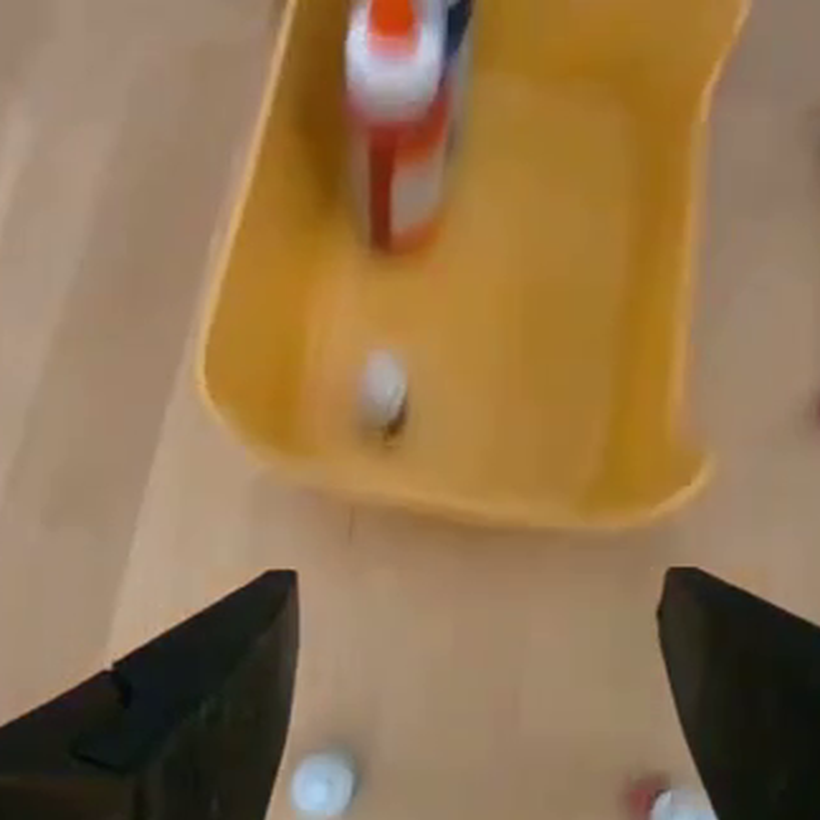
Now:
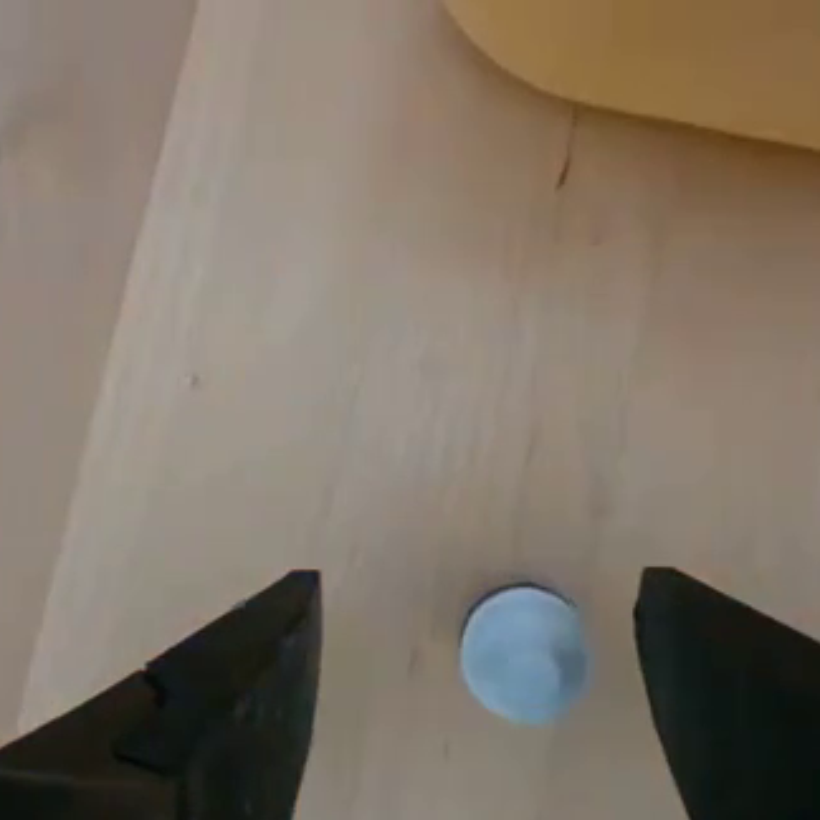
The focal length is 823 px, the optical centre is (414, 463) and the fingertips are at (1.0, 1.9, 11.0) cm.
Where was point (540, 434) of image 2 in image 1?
[341, 676]
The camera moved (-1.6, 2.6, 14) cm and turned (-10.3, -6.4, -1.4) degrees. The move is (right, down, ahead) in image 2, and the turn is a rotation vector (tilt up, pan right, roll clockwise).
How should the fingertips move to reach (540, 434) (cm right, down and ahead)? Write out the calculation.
In image 1: (341, 676)
Lens distortion: small
With the camera's turn undone = (341, 676) rotated by (10.3, 6.4, 1.4) degrees = (431, 522)
Parallax in x = 431 − 540 = -109 px
Pixels from centre = 431 − 414 = 17 px
Depth = (focal length × move right − pixels from centre × move ahead) / parallax = (823 × (-1.6) − 17 × 14) / (-109) = (-1316.8 − 238) / (-109) = -1554.8 / (-109) = 14.3 cm
Right of the camera = (x − centre x) × depth / focal length = (540 − 414) × 14.3 / 823 = 2.2 cm
Down from the camera = (y − centre y) × depth / focal length = (434 − 463) × 14.3 / 823 = -0.5 cm
From the fingertips = (right, down, depth) − fingertips = (2.2, -0.5, 14.3) − (1.0, 1.9, 11.0) = (1.2, -2.4, 3.3) cm
Between the fingers? no
